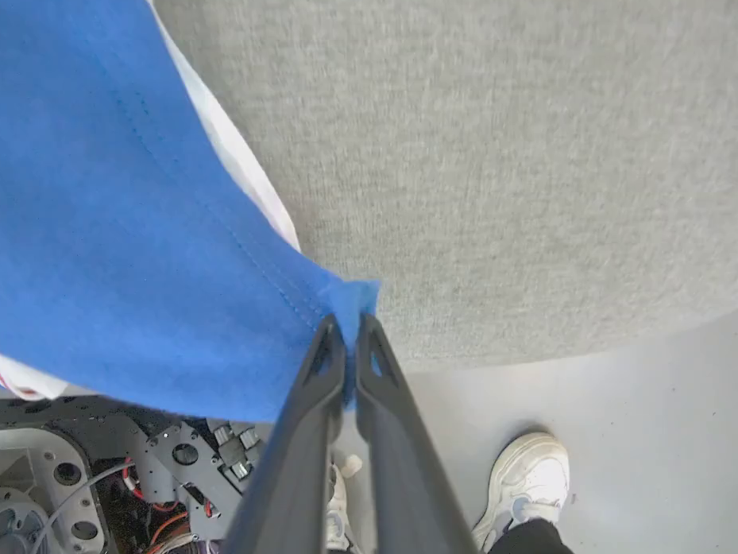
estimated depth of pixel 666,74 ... 16.8cm
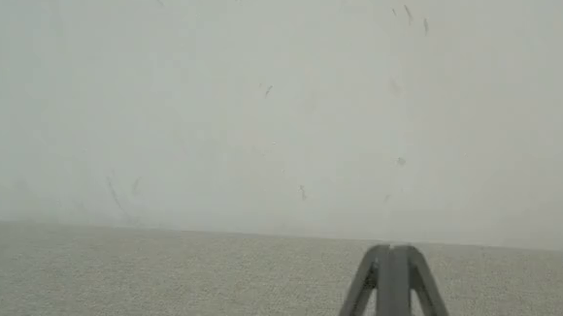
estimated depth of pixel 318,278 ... 40.0cm
